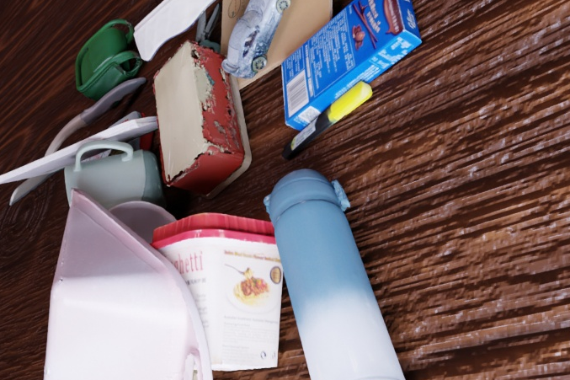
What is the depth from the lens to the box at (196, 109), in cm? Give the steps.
Edges: (193, 41), (210, 196)
True size parallel to the image plane ~ 17.8 cm
Size in pixels = sqrt((210 - 193)**2 + (196 - 41)**2) = 156 px
Focal length ~ 770 px
Depth = focal length * true size / size in pixels = 770 * 17.8 / 156 = 87.9 cm
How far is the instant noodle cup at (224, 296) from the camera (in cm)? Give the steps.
Edges: (217, 213), (217, 370)
True size parallel to the image plane ~ 14.0 cm
Size in pixels = 370 - 213 = 157 px
Depth = focal length * true size / size in pixels = 770 * 14.0 / 157 = 68.7 cm
